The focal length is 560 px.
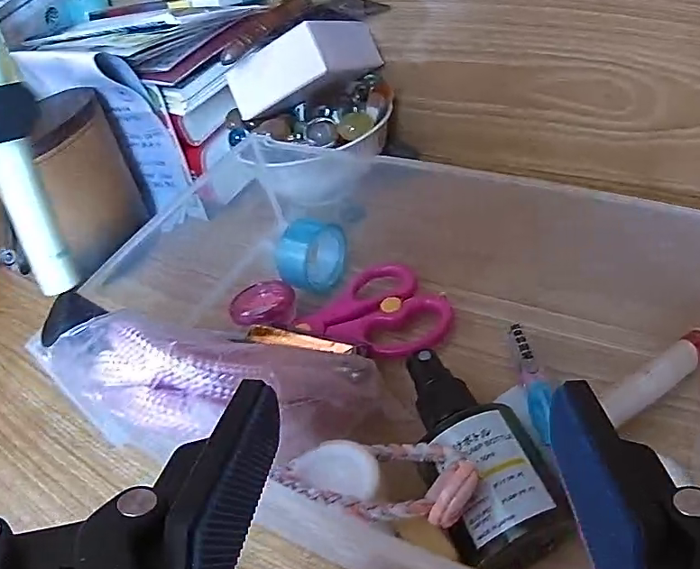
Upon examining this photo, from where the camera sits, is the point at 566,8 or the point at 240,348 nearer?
the point at 240,348

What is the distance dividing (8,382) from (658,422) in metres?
0.36

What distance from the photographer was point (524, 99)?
0.32 meters

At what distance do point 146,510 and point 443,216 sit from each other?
0.21 meters

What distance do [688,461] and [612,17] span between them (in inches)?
9.24

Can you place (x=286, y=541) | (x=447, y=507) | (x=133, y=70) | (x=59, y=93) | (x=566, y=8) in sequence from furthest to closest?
1. (x=59, y=93)
2. (x=133, y=70)
3. (x=566, y=8)
4. (x=286, y=541)
5. (x=447, y=507)

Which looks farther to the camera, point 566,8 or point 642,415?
point 566,8

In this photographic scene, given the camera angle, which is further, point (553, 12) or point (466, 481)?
point (553, 12)

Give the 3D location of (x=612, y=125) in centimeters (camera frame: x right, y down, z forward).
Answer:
(15.9, -9.6, 30.3)

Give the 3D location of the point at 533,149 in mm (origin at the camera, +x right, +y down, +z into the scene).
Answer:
(119, -88, 341)

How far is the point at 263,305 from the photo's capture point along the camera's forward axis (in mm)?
278

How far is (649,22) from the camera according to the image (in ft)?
0.82

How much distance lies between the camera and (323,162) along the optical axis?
27.3 cm

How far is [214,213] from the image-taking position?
280mm

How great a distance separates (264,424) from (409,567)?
0.177 feet

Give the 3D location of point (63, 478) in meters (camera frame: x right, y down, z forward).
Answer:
(-0.149, 0.100, 0.247)

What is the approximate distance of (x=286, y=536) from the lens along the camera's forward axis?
0.673 feet

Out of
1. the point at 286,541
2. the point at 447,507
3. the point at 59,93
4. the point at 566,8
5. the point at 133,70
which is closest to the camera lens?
the point at 447,507

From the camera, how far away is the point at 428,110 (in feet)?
1.19

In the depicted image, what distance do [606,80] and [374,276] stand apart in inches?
7.02

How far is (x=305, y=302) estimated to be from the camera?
296 mm

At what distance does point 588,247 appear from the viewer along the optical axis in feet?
0.74

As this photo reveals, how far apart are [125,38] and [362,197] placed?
17.7cm
